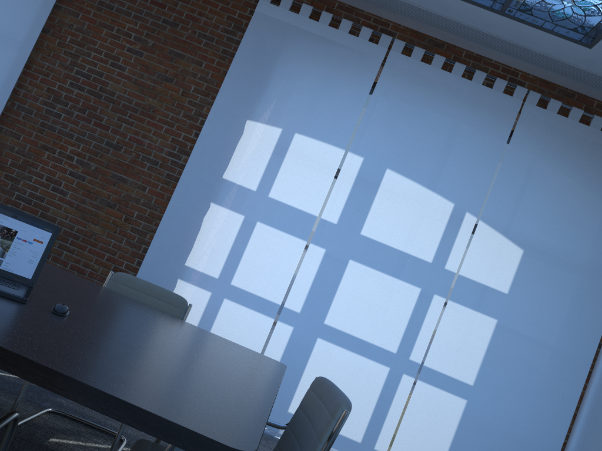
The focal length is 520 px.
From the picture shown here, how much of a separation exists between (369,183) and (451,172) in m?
0.76

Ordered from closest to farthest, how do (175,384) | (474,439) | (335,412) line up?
(175,384)
(335,412)
(474,439)

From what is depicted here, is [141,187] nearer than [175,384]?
No

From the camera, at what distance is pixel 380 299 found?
466cm

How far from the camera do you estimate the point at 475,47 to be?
16.1 feet

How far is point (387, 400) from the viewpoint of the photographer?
15.0ft

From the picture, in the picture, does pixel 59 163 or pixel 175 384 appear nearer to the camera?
pixel 175 384

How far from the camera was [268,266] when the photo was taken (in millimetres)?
4710

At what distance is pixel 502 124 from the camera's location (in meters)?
4.81

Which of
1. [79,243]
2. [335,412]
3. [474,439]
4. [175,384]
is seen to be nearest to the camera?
[175,384]

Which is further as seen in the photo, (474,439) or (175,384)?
(474,439)

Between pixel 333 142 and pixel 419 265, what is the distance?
1.38 meters

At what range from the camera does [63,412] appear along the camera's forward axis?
3.13 m

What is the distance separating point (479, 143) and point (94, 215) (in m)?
3.63

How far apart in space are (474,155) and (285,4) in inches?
89.8

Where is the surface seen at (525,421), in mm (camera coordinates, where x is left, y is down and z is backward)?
(-1955, 1524, -4530)

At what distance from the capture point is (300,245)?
15.5 ft

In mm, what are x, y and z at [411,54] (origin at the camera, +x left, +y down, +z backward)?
(-1040, -1798, -4889)

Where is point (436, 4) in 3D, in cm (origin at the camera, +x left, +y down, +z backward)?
(-118, -211, -453)

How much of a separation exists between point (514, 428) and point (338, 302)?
6.15 ft

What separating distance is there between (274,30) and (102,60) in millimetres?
1681

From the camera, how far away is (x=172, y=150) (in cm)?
492

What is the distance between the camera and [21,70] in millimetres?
4945
